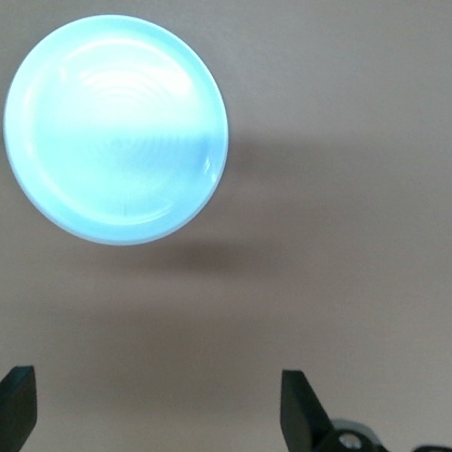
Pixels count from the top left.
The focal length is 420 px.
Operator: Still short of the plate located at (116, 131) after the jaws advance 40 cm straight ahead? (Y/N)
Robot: N
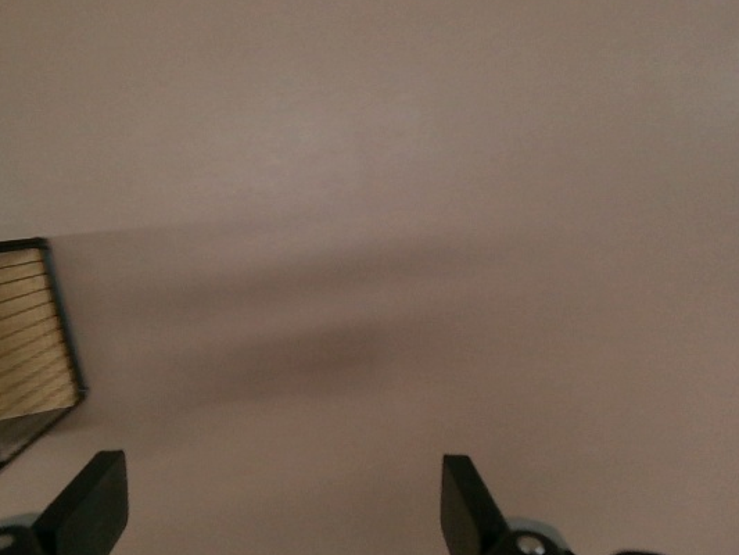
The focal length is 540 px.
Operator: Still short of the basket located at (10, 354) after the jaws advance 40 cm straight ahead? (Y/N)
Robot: N
